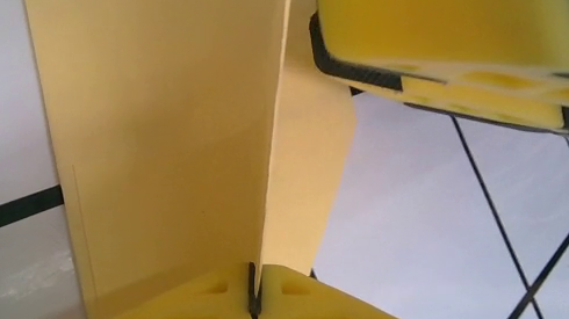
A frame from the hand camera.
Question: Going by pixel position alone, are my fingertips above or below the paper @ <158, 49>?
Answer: below

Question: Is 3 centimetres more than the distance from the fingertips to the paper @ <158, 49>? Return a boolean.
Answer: false

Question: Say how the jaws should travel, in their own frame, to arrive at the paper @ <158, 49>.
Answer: left: 2.4 centimetres, then up: 3.8 centimetres, then forward: 4.0 centimetres

